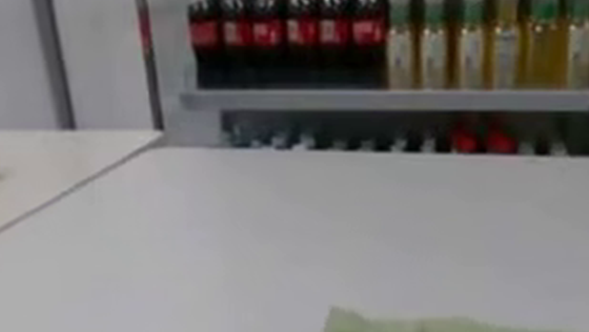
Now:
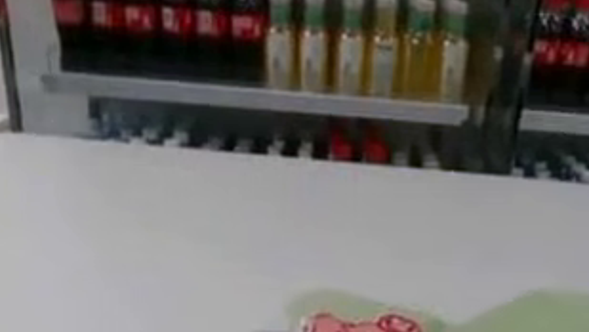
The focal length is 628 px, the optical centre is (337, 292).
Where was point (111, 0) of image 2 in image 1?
[241, 20]
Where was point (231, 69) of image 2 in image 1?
[353, 74]
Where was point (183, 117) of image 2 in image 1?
[309, 123]
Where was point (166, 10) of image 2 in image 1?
[291, 23]
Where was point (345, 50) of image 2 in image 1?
[466, 45]
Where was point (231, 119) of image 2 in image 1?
[355, 121]
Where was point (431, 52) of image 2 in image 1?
[556, 38]
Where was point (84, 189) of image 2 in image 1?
[238, 194]
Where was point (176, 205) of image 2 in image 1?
[321, 204]
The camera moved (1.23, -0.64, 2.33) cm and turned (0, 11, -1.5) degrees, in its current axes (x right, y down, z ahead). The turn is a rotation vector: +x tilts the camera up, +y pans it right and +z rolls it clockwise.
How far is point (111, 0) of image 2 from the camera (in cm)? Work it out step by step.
Same point in image 1: (241, 20)
Lens distortion: small
With the camera's turn undone = (241, 20) rotated by (0, -11, 1.5) degrees = (120, 3)
Parallax in x = 120 - 111 = 9 px, too small to triangulate
Estimated depth: about 120.2 cm
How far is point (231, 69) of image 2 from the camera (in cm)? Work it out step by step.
Same point in image 1: (353, 74)
Lens distortion: small
With the camera's turn undone = (353, 74) rotated by (0, -11, 1.5) degrees = (237, 70)
Parallax in x = 237 - 231 = 6 px, too small to triangulate
Estimated depth: about 127.1 cm
